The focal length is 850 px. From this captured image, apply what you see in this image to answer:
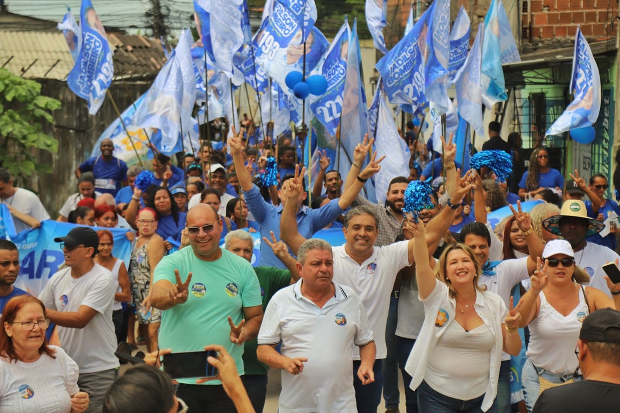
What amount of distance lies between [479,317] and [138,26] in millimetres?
22464

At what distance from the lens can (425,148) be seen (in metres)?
15.7

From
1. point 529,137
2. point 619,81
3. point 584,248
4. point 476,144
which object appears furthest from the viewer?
point 476,144

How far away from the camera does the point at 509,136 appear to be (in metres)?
14.6

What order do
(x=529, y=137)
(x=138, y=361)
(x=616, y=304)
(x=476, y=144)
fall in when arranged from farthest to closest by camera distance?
(x=476, y=144), (x=529, y=137), (x=616, y=304), (x=138, y=361)

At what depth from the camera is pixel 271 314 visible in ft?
16.6

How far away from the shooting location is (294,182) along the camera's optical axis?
243 inches

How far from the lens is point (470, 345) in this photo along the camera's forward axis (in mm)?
5098

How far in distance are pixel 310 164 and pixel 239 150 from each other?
2990 mm

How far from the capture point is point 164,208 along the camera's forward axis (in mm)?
8969

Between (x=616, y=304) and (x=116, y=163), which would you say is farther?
(x=116, y=163)

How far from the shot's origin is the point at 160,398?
296cm

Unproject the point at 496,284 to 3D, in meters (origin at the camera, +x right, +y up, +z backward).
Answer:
(1.32, -0.55, -5.96)

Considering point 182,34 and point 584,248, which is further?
point 182,34

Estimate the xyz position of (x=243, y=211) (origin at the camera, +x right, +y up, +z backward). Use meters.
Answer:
(-0.74, -0.06, -9.35)

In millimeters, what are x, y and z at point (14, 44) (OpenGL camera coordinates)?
(-7410, 4066, -21188)

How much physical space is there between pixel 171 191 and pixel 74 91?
284 cm

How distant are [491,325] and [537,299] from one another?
1.42ft

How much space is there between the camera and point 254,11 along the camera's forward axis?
28938mm

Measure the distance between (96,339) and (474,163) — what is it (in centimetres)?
360

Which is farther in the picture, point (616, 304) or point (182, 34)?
point (182, 34)

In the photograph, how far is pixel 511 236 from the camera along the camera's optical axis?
6770mm

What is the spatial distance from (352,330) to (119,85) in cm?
1775
